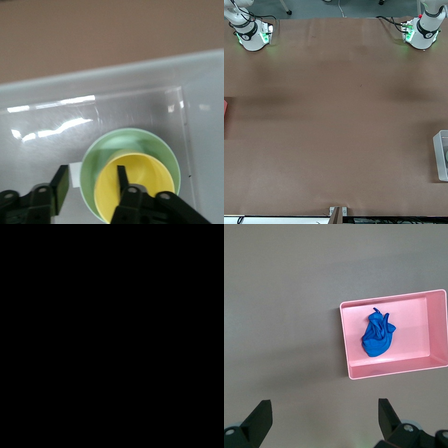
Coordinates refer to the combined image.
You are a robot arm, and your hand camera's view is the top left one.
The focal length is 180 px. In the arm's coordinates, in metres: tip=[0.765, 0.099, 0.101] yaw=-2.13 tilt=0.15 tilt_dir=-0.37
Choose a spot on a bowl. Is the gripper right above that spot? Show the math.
Bowl: at (130, 140)
Going straight down, the gripper lands at: (96, 165)
Gap right in the picture ~ 0.045 m
Gap up in the picture ~ 0.030 m
Picture right, in the arm's axes = (cos(yaw), sin(yaw)) = (cos(-2.13), sin(-2.13)) = (-0.531, -0.848)
Picture up, in the arm's axes = (-sin(yaw), cos(yaw)) = (0.848, -0.531)
Move = gap right * picture right + gap up * picture up = 0.045 * (-0.531, -0.848) + 0.030 * (0.848, -0.531) = (0.002, -0.054) m
Goal = tip + move = (0.765, 0.099) + (0.002, -0.054) = (0.767, 0.045) m
Distance to move = sqrt(0.002**2 + (-0.054)**2) = 0.054 m
Lined up (within 0.02 m)? 0.054 >= 0.02, so no
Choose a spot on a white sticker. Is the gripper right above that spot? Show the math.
White sticker: at (74, 174)
Going straight down, the gripper lands at: (96, 165)
Gap right in the picture ~ -0.034 m
Gap up in the picture ~ -0.020 m
Picture right, in the arm's axes = (cos(yaw), sin(yaw)) = (cos(-2.13), sin(-2.13)) = (-0.531, -0.848)
Picture up, in the arm's axes = (-sin(yaw), cos(yaw)) = (0.848, -0.531)
Move = gap right * picture right + gap up * picture up = -0.034 * (-0.531, -0.848) + (-0.020) * (0.848, -0.531) = (0.001, 0.039) m
Goal = tip + move = (0.765, 0.099) + (0.001, 0.039) = (0.766, 0.138) m
Distance to move = sqrt(0.001**2 + 0.039**2) = 0.039 m
Lined up (within 0.02 m)? 0.039 >= 0.02, so no
